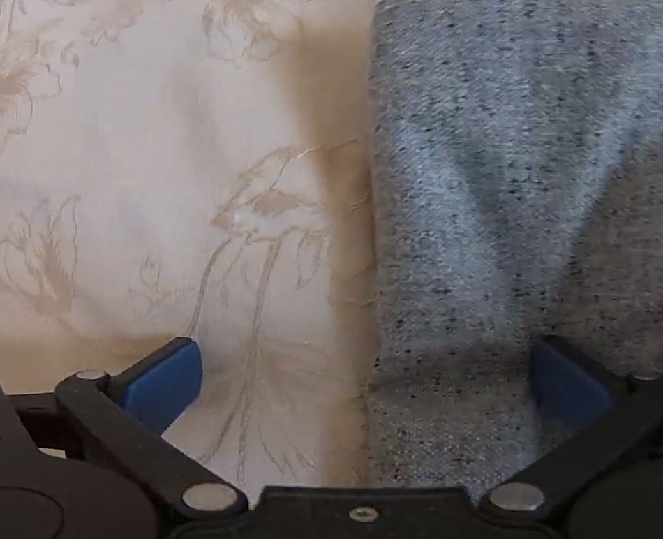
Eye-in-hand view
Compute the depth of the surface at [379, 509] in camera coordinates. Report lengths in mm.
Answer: 61 millimeters.
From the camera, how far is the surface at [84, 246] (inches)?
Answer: 6.3 inches.
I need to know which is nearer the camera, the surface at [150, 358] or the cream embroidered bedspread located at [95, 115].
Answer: The surface at [150, 358].
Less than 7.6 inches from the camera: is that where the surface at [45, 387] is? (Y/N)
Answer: Y.
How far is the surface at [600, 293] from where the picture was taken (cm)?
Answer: 12.4 centimeters.
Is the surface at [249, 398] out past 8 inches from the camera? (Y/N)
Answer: N.
